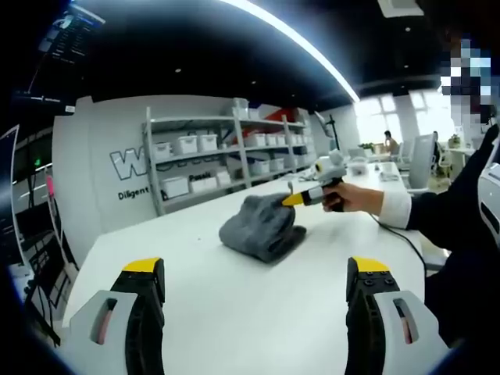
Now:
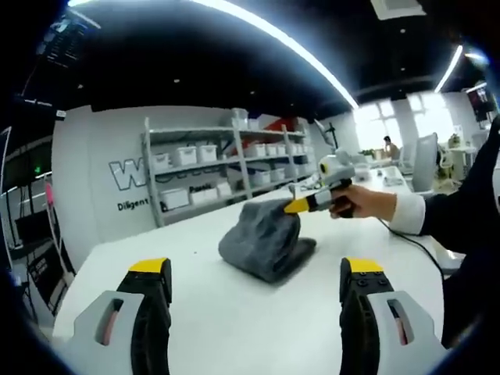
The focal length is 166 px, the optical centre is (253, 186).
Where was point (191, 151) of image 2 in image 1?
[191, 140]
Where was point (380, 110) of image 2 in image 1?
[381, 105]
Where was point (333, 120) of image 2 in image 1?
[334, 112]
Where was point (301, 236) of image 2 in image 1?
[295, 224]
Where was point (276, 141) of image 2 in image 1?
[276, 131]
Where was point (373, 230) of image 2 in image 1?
[362, 223]
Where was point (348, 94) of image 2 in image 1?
[349, 88]
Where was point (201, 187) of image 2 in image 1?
[201, 175]
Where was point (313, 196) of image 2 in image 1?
[307, 192]
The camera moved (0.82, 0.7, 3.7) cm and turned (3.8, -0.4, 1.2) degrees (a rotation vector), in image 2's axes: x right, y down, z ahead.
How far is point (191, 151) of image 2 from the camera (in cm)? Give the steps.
In image 1: (191, 140)
Lens distortion: small
Corrected for the turn = (191, 140) rotated by (-3.8, 0.4, -1.2) degrees = (192, 153)
Parallax in y = 153 - 151 = 2 px, too small to triangulate
Depth by eye ≈ 214.4 cm
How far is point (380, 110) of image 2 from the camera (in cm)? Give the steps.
In image 1: (381, 105)
Lens distortion: too large to triangulate
Depth by eye ≈ 395.6 cm
